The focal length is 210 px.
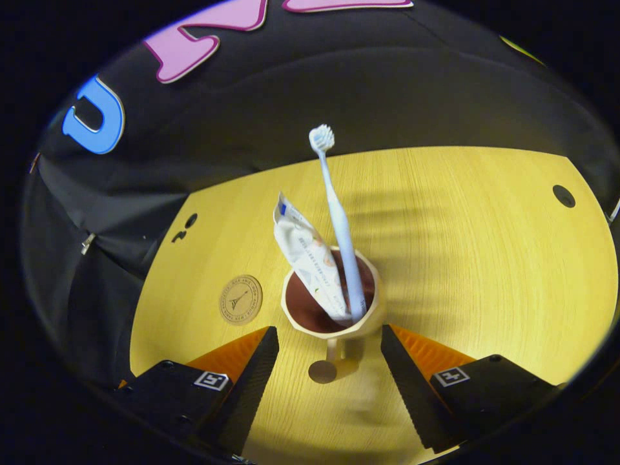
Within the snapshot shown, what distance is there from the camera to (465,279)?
176 mm

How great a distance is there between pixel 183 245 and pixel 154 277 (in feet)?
0.540

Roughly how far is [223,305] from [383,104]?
1.411 ft

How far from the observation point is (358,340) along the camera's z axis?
19.3cm

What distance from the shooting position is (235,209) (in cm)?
44.5

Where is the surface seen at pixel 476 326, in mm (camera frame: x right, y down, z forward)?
(168, 109, 141)

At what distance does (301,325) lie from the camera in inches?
5.19

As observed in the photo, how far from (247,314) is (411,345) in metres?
0.237

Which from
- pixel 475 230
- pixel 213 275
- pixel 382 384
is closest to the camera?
pixel 382 384

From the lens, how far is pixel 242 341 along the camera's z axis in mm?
112

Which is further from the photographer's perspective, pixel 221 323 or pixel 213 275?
pixel 213 275

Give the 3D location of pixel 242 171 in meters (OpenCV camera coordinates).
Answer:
(-0.166, -0.168, 0.470)

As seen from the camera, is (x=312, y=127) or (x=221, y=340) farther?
(x=312, y=127)

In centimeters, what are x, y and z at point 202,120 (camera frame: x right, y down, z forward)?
(-19.5, -22.6, 28.4)

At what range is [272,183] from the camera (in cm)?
44.2

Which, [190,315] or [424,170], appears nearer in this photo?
[424,170]

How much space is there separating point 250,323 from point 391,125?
404 millimetres

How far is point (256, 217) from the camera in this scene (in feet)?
1.291

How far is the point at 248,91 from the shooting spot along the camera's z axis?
22.9 cm

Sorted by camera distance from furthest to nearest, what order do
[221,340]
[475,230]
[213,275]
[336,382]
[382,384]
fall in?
[213,275], [221,340], [475,230], [336,382], [382,384]

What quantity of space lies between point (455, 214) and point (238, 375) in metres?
0.291

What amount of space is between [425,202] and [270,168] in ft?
1.116

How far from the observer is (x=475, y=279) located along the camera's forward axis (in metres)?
0.170
